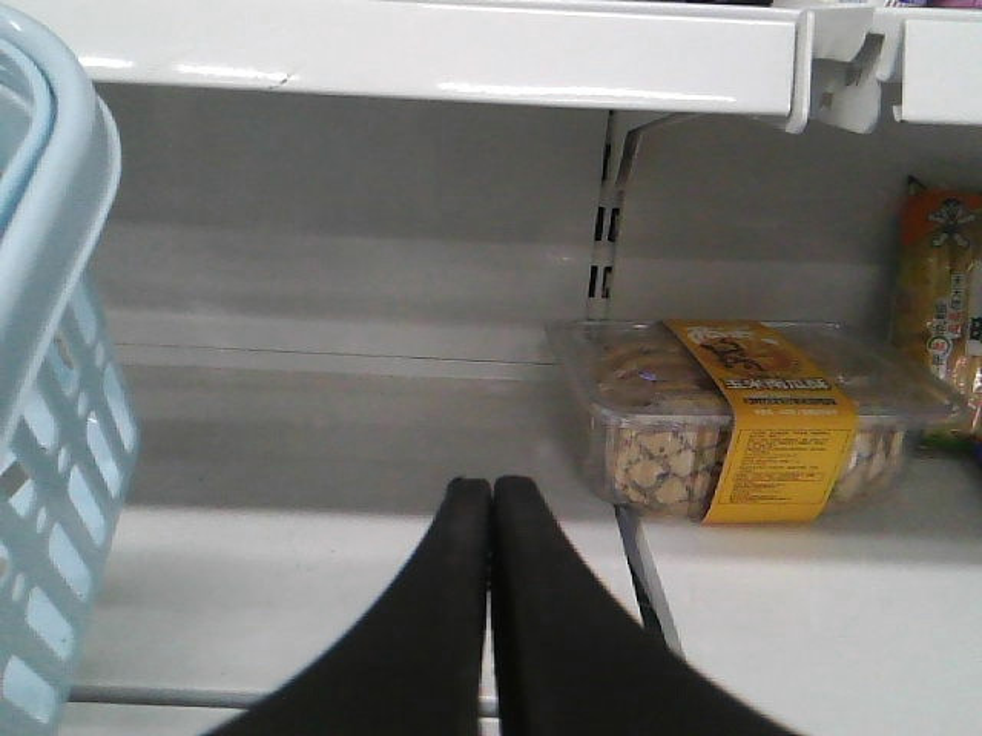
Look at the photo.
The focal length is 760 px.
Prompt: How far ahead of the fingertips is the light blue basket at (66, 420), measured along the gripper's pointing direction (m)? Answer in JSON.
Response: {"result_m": 0.091}

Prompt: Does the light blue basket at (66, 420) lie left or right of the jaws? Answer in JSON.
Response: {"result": "left"}

